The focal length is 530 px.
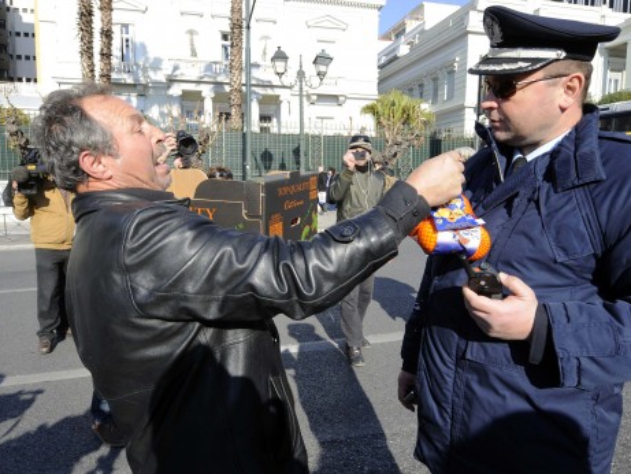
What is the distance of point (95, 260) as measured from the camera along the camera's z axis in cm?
141

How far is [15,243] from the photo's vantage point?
12.5m

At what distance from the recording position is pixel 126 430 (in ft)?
5.39

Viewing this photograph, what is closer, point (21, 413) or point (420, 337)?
point (420, 337)

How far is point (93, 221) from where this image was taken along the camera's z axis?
1473 millimetres

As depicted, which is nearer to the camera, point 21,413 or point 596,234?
point 596,234

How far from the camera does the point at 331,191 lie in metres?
5.55

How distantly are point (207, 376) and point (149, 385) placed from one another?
0.16m

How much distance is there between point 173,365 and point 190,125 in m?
23.4

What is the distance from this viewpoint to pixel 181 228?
1.34 meters

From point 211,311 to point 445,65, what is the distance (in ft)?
134

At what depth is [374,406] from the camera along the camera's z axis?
377 cm

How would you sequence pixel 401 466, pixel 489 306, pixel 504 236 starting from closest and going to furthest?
pixel 489 306
pixel 504 236
pixel 401 466

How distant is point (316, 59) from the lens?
1446cm

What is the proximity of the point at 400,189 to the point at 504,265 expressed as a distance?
0.39 metres

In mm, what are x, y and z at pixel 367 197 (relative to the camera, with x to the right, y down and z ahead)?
(536, -401, 5401)

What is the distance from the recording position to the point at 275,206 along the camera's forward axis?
3.82 metres

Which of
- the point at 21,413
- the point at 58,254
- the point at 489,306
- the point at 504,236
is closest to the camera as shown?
the point at 489,306

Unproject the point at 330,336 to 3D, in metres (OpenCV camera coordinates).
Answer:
(0.15, 1.00, 5.33)

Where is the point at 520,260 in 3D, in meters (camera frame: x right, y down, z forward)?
(0.58, 0.07, 1.48)

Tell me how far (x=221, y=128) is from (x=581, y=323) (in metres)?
19.4

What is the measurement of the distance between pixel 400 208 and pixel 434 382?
624mm

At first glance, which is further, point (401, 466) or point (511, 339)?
point (401, 466)
